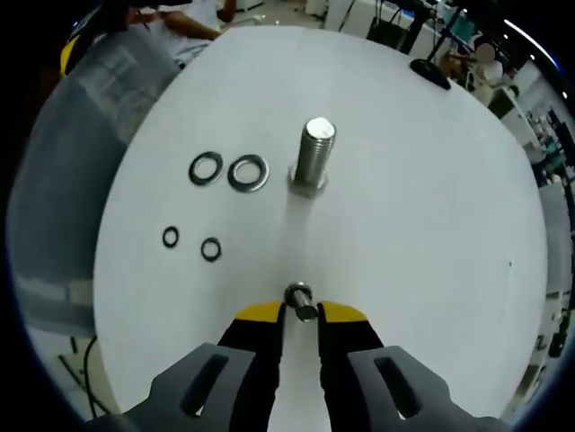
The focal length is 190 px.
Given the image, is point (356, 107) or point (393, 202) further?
point (356, 107)

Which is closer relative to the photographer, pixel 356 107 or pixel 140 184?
pixel 140 184

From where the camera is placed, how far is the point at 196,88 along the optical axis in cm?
18.4

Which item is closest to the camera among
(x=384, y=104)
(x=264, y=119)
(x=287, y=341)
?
(x=287, y=341)

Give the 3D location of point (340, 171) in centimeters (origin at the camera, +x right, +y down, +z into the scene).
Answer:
(3.9, -4.2, 15.9)

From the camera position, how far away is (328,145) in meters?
0.097

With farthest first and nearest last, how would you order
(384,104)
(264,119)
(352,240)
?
(384,104)
(264,119)
(352,240)

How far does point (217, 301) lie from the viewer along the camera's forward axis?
126mm

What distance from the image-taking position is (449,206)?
16.0 centimetres

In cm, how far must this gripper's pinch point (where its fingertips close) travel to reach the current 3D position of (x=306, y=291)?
1.3

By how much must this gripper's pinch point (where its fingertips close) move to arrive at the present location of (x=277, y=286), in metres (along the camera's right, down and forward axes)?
(-0.016, -0.014, 0.006)

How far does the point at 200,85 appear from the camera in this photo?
7.31 inches

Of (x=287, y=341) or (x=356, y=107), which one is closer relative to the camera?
(x=287, y=341)

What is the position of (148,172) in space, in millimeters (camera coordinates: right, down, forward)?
(-150, -49, 150)

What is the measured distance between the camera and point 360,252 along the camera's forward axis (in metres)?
0.142

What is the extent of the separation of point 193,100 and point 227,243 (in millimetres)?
186

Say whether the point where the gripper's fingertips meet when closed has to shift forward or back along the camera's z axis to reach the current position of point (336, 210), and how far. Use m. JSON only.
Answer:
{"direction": "forward", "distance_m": 0.024}

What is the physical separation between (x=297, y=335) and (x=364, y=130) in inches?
7.84

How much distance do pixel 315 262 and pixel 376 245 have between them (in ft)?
0.172

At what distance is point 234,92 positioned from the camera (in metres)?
0.181

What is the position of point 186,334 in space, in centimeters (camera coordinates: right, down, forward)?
(-8.7, 9.2, 11.5)

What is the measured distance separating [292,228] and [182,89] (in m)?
0.245

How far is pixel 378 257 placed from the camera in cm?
14.1

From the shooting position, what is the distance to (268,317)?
82 mm

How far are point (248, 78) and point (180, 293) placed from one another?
0.819ft

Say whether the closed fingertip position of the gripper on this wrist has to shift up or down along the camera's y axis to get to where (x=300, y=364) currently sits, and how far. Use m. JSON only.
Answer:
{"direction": "down", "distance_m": 0.048}

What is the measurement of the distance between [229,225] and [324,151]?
0.089 meters
